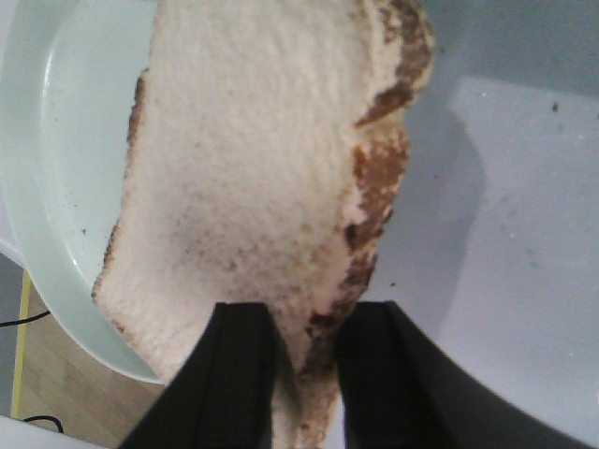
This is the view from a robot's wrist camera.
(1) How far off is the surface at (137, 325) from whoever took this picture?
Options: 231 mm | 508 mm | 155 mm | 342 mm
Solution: 155 mm
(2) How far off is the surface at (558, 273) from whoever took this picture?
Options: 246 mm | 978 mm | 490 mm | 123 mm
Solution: 123 mm
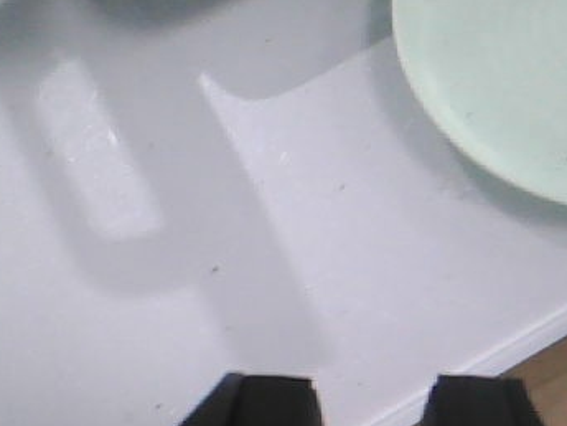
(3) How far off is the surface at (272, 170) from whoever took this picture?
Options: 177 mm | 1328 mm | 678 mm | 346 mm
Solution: 346 mm
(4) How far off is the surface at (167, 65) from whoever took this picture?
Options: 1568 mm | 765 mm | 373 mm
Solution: 373 mm
